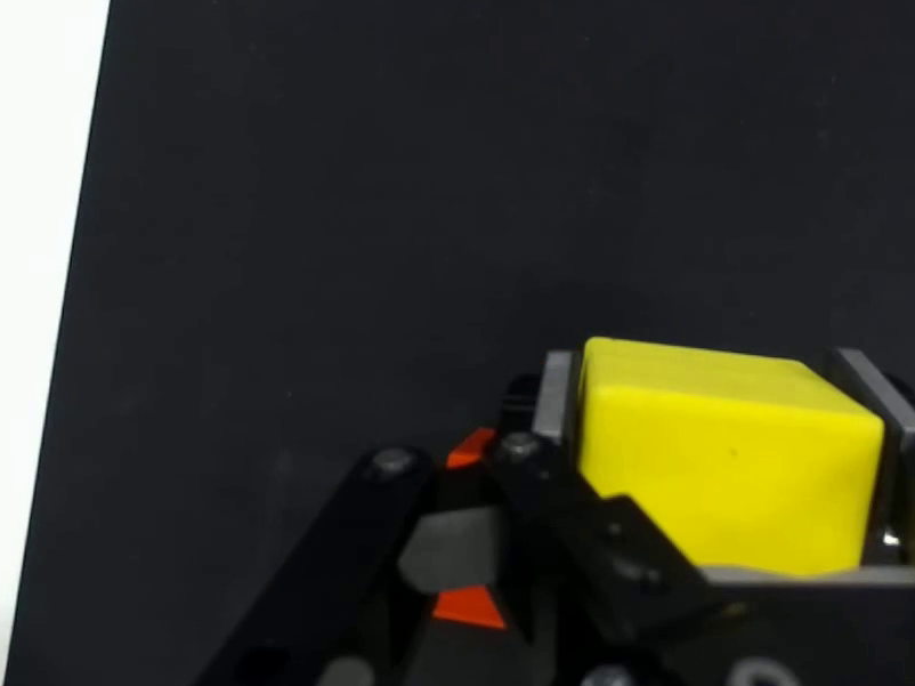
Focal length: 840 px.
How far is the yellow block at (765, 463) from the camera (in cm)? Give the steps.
True size ≈ 4.9 cm
Edge pixels: (582, 442), (874, 477)
Apparent size = √((874 - 582)² + (477 - 442)²) = 294 px
Distance = focal length × true size / apparent size = 840 × 4.9 / 294 = 14.0 cm
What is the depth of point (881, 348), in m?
0.286
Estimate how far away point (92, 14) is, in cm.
30.5
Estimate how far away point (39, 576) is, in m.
0.325
